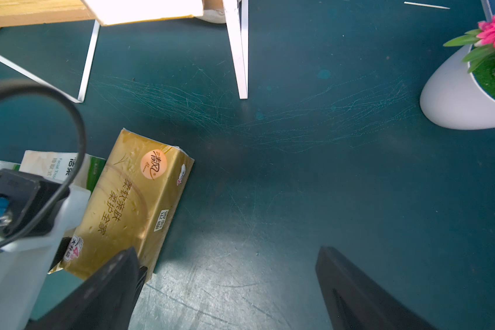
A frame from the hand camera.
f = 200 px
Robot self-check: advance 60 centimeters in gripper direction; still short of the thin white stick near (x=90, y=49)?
no
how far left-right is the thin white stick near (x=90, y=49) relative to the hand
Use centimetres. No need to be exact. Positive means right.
-25
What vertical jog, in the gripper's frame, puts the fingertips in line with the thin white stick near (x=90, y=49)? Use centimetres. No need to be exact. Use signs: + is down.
-9
